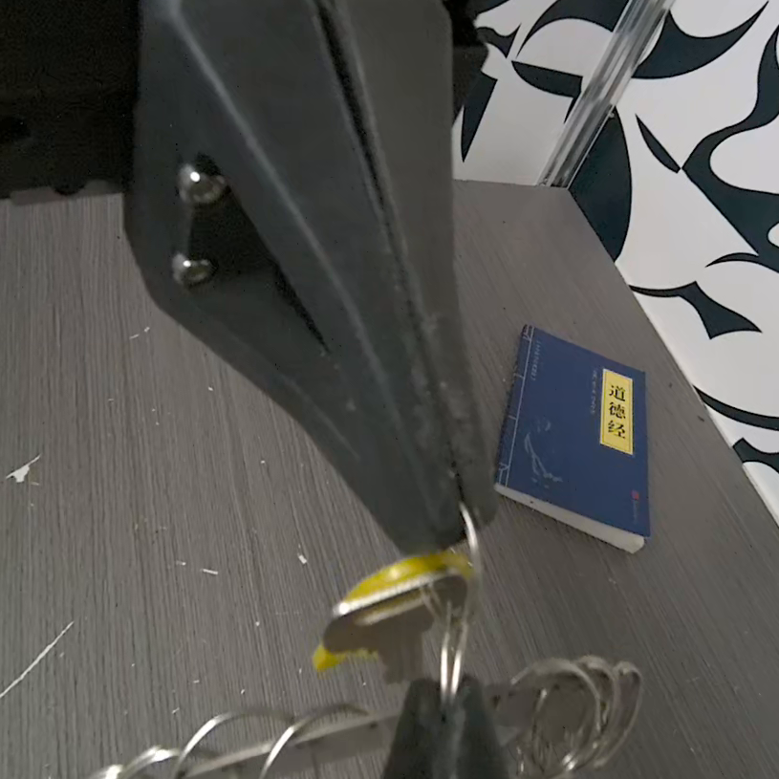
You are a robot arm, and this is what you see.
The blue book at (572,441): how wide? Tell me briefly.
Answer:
Probably around 13.2 centimetres.
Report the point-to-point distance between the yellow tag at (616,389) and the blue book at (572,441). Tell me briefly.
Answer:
Best guess: 8.8 centimetres.
